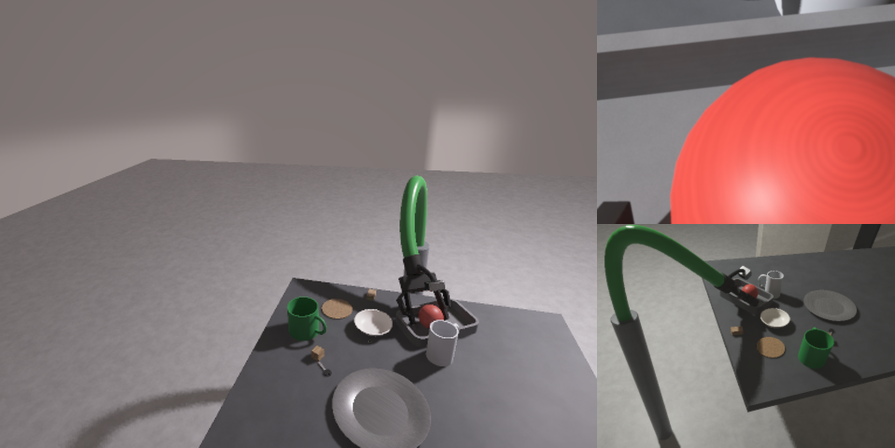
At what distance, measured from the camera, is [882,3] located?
0.12m

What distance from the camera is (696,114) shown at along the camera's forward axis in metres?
0.12

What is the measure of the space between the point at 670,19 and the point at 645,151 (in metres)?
0.07

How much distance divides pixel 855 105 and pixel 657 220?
0.08 m

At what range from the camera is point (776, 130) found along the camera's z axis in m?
0.05

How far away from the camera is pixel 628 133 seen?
123mm

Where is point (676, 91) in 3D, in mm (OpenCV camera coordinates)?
(-28, -8, 131)

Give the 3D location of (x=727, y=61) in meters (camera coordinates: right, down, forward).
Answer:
(-0.007, -0.019, 0.118)

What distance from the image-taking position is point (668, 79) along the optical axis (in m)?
0.12

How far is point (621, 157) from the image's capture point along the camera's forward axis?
118 millimetres

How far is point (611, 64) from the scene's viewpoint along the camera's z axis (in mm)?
112

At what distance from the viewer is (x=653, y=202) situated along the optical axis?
11.0 cm

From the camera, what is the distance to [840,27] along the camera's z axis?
0.355ft

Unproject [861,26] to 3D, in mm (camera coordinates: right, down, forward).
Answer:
(40, -29, 109)
